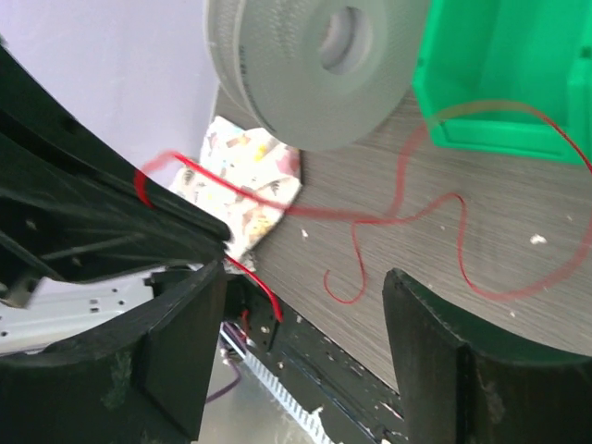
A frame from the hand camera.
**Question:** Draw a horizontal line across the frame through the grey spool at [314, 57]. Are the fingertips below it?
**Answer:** Yes.

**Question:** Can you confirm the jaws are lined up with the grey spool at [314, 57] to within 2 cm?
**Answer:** No.

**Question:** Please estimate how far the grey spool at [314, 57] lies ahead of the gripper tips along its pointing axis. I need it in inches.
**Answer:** 9.2 in.

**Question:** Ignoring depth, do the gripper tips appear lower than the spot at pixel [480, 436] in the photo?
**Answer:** No.

